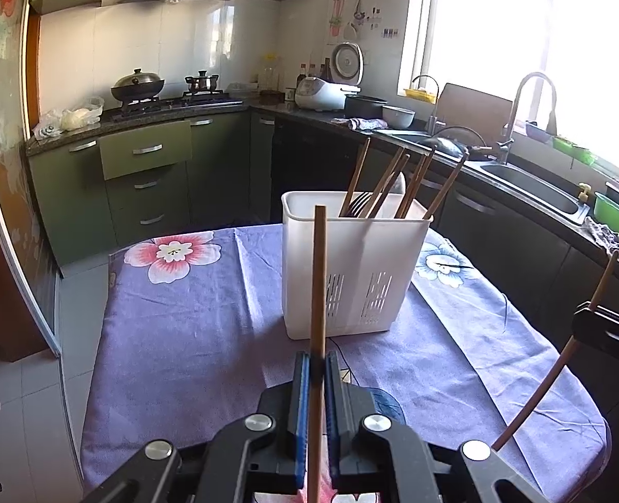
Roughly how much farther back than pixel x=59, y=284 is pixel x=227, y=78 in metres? 0.66 meters
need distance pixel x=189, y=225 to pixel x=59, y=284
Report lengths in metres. 0.90 meters
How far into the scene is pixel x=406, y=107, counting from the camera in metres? 1.54 meters
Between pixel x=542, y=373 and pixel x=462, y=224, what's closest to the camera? Pixel x=542, y=373
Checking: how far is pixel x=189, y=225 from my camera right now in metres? 1.87 meters
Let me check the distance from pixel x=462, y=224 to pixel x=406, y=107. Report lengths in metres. 0.97 meters
